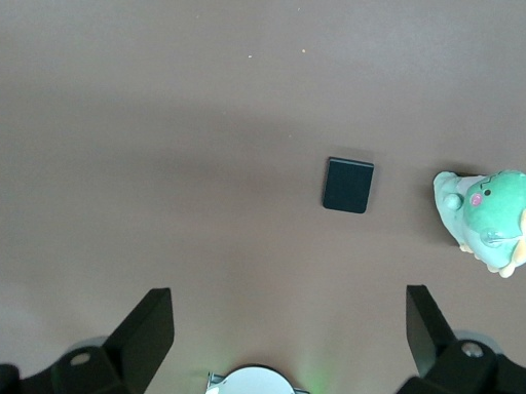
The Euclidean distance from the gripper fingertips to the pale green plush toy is 38.5 centimetres.
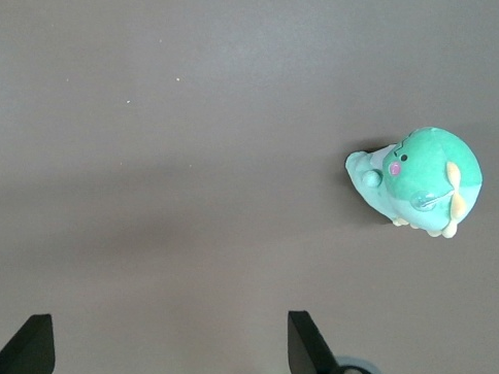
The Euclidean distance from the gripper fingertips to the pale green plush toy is 39.8 centimetres.
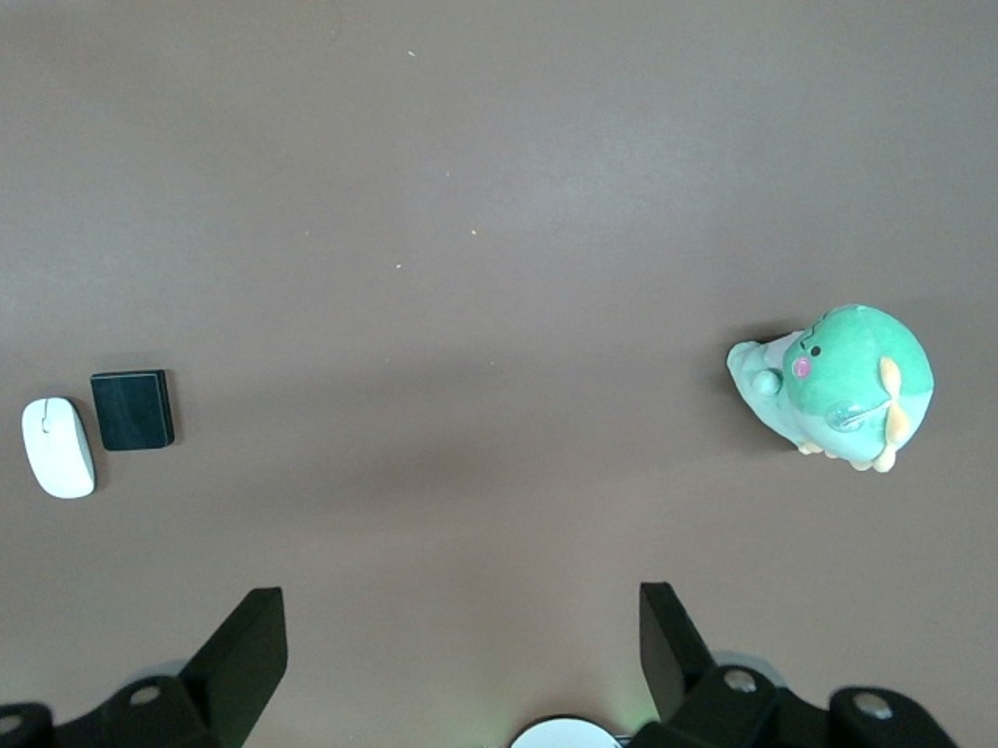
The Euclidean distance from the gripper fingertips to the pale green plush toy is 39.8 centimetres.
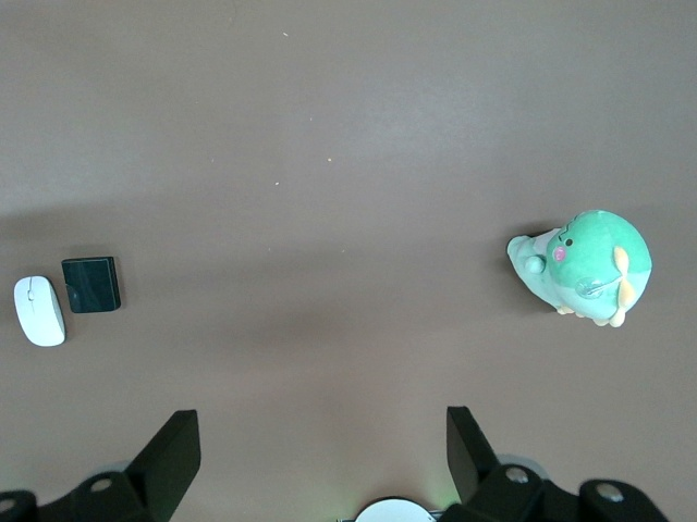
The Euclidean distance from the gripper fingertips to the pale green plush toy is 39.6 centimetres.
